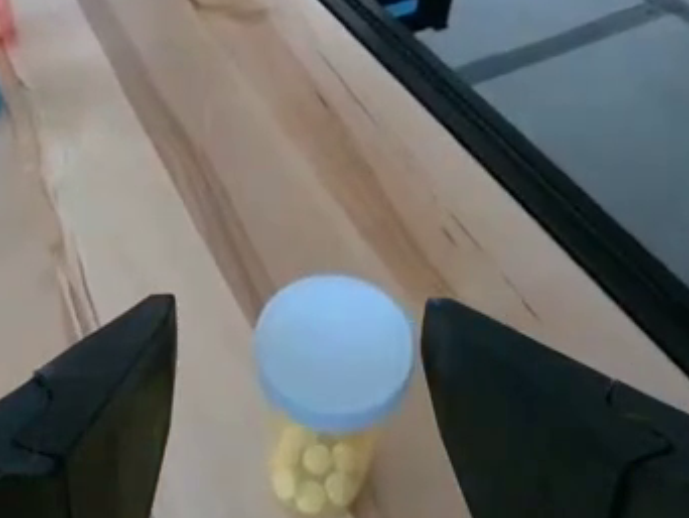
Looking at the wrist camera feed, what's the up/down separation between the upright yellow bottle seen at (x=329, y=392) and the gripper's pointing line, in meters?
down: 0.006 m
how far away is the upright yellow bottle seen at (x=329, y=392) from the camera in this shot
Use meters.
0.103 m
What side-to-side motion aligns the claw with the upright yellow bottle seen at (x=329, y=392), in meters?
right: 0.002 m
